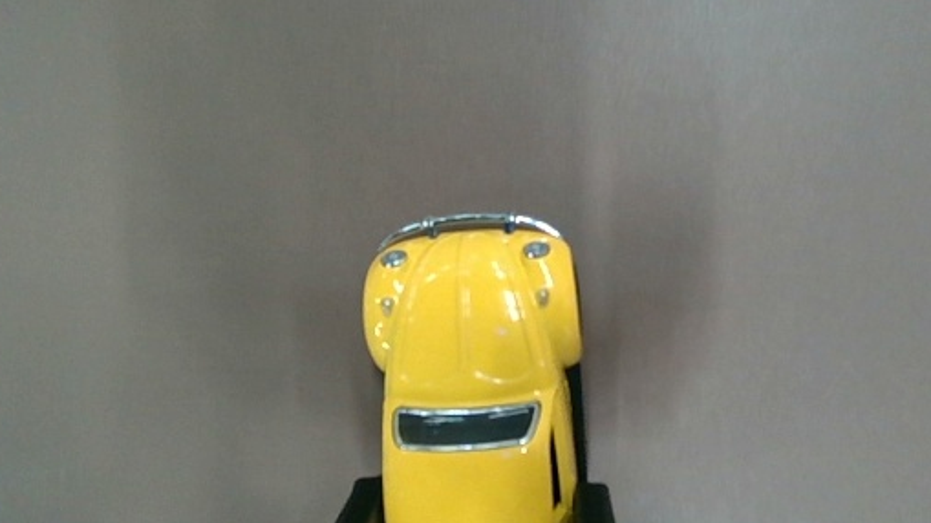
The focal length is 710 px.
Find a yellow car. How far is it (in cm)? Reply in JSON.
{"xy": [469, 298], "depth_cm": 13.3}
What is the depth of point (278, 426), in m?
0.173
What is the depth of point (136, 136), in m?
0.167
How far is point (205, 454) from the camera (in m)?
0.175
